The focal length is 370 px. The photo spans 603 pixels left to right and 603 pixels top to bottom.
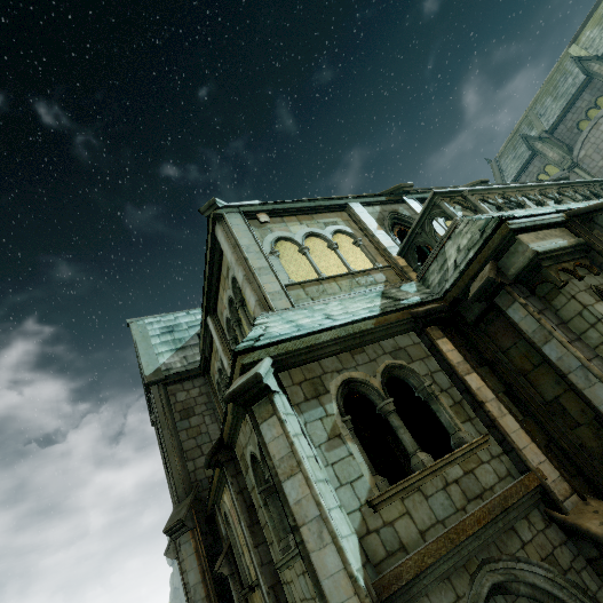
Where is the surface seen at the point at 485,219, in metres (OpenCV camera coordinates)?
(3.74, -1.69, 7.34)

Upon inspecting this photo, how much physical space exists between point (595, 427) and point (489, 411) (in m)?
1.72

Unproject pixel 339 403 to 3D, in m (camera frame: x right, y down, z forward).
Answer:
(0.64, 1.71, 6.26)

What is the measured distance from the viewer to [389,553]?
4960mm

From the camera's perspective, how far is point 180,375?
16.4m

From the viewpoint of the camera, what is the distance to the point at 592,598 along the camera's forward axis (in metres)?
5.19

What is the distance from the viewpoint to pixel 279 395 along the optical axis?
5823 millimetres

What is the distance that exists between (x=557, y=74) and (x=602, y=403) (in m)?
41.7

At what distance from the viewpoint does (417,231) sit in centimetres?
1024

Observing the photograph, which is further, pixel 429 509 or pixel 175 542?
pixel 175 542

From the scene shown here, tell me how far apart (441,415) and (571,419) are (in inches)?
91.1

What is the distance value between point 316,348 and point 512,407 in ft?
13.3

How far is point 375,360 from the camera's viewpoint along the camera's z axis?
703 centimetres

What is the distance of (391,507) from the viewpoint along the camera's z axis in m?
5.35

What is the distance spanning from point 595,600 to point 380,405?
379 cm

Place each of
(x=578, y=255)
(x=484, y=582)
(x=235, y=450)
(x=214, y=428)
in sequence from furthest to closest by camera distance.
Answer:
(x=214, y=428), (x=235, y=450), (x=578, y=255), (x=484, y=582)

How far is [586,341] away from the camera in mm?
6235

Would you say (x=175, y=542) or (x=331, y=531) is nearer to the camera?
(x=331, y=531)

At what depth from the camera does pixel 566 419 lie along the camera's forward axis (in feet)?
21.9

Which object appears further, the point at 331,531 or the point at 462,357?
the point at 462,357

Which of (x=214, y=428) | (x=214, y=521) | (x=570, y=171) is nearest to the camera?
(x=214, y=521)

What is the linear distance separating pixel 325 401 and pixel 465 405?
272cm

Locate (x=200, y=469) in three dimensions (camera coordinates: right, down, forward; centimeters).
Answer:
(-388, 644, 1435)
